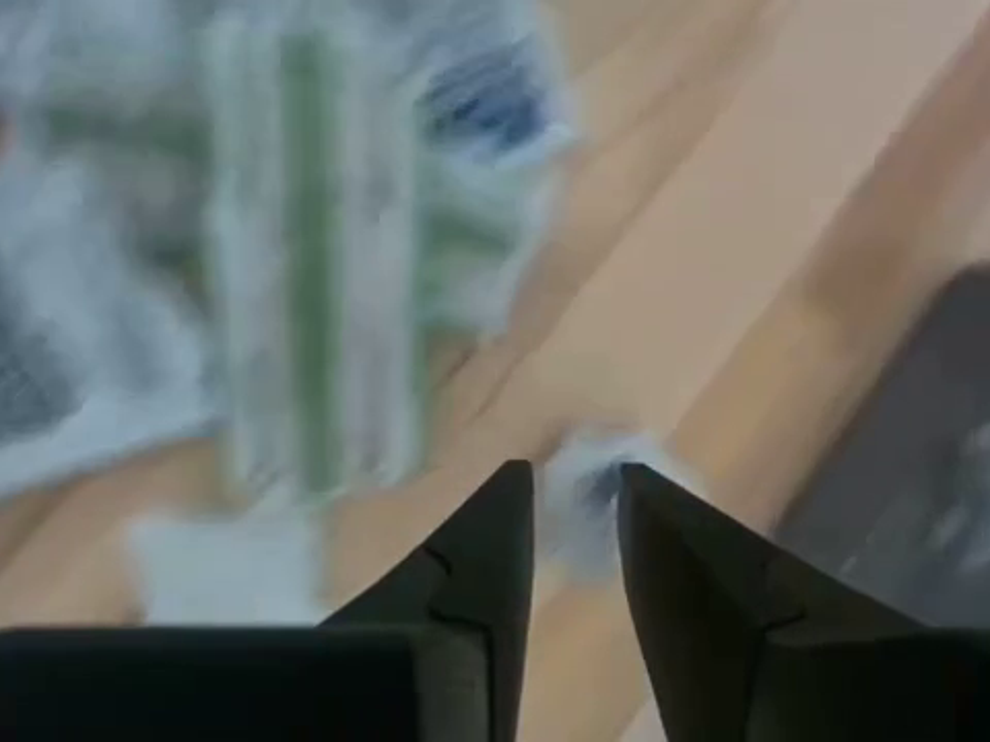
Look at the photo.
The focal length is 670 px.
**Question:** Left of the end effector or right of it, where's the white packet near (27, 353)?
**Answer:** Left.

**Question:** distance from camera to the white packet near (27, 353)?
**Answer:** 10.1 cm.

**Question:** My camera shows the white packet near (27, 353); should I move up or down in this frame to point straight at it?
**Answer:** Up.

